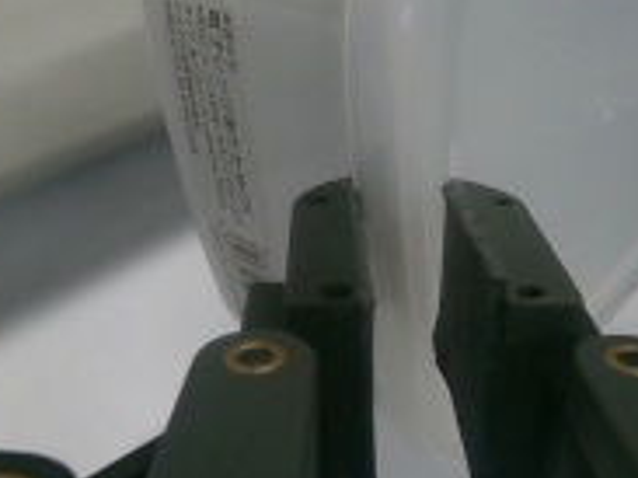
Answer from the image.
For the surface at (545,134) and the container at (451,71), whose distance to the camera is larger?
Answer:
The surface at (545,134)
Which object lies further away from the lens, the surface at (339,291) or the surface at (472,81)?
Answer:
The surface at (472,81)
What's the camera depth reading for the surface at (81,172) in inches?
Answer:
11.1 inches
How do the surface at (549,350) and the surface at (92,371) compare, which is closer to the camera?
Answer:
The surface at (549,350)
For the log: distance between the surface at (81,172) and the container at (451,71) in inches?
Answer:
7.6 inches
